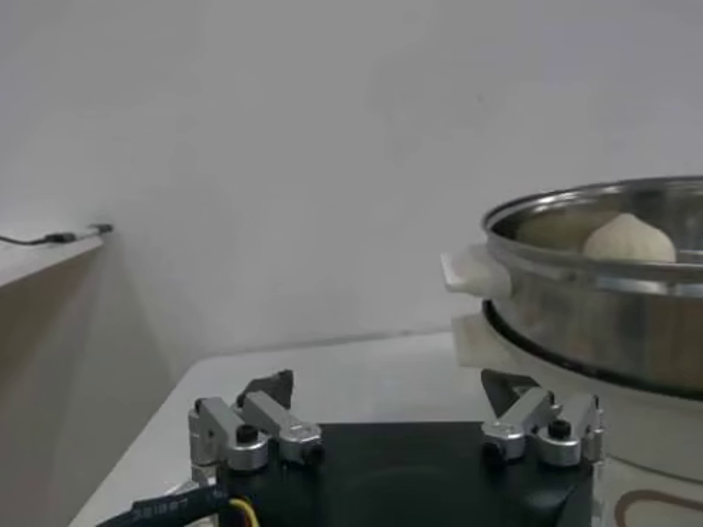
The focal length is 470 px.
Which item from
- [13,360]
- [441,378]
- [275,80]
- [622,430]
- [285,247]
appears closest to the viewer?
[622,430]

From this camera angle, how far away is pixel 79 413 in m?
0.773

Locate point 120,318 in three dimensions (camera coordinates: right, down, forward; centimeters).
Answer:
(-35.3, 8.5, 72.7)

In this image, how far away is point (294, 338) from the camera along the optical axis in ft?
2.367

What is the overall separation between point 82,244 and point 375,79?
1.469ft

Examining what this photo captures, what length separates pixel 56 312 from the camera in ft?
2.394

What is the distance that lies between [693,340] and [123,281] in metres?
0.704

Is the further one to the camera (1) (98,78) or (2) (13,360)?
(2) (13,360)

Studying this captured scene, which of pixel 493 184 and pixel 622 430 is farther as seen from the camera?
pixel 493 184

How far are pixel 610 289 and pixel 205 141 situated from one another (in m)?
0.558

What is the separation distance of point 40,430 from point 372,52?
79.4 cm

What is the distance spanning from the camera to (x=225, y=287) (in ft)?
2.315

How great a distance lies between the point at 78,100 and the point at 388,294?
506 millimetres

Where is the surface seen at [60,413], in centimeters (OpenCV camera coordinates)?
(-47.7, 24.5, 77.5)

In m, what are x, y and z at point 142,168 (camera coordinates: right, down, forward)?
(-0.293, -0.133, 0.666)

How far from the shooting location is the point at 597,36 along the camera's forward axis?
58.5 centimetres

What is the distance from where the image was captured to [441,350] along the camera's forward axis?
2.113 ft

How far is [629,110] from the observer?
1.992 ft

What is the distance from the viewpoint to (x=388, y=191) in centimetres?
65.5

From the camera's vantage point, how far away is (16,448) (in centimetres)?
79.7

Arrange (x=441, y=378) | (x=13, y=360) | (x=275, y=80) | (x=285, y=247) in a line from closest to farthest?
(x=441, y=378) → (x=275, y=80) → (x=285, y=247) → (x=13, y=360)

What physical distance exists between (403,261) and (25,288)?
1.879 ft
